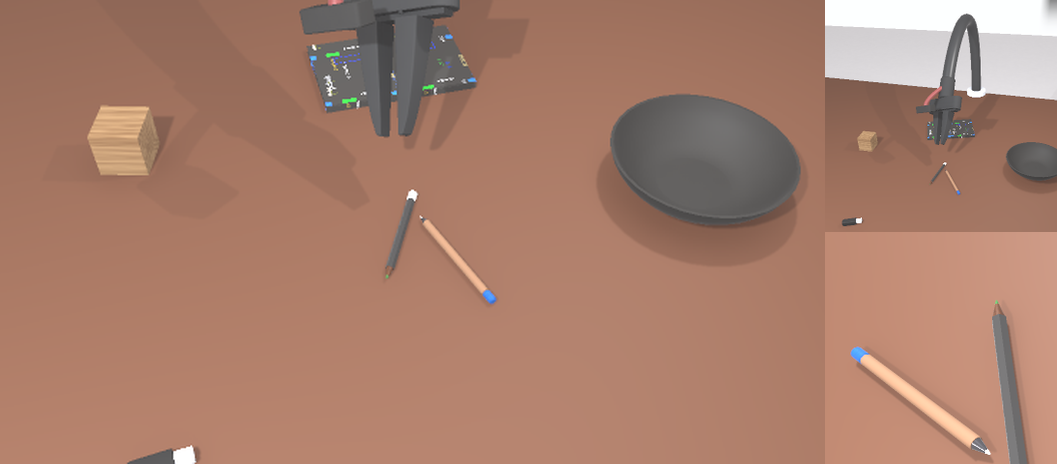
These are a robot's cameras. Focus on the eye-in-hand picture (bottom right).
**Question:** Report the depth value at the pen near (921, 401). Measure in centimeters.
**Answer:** 22.6 cm

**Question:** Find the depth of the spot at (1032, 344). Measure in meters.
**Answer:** 0.208 m

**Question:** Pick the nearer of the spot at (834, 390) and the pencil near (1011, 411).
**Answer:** the pencil near (1011, 411)

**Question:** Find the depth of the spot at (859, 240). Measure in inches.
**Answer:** 13.5 in

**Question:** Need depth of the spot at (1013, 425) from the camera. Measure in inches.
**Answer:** 7.3 in

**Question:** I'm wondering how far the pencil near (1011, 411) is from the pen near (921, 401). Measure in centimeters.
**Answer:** 5.7 cm

